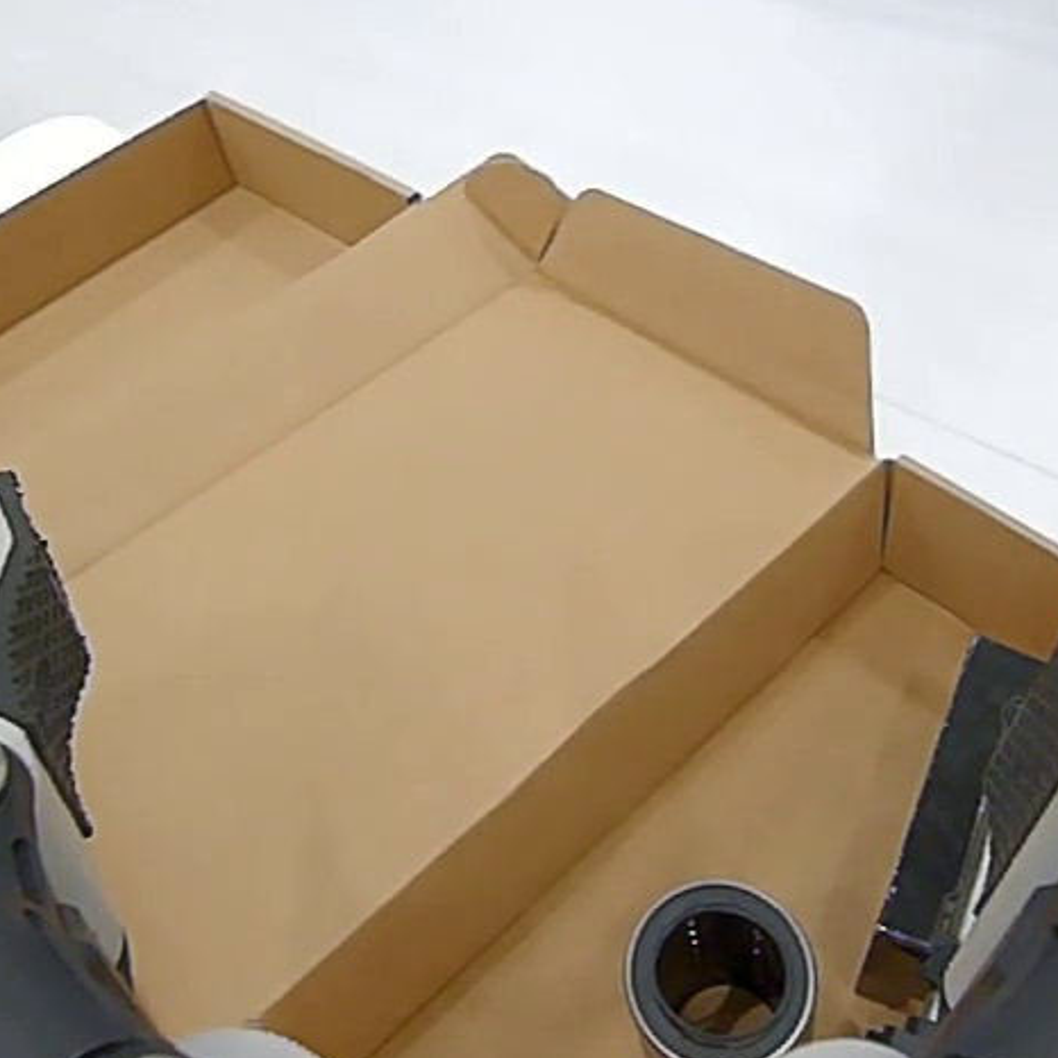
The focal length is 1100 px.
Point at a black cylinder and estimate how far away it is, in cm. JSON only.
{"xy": [716, 975], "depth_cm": 32.3}
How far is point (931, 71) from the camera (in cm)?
186.1
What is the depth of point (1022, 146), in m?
1.69
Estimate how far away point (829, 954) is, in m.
0.35
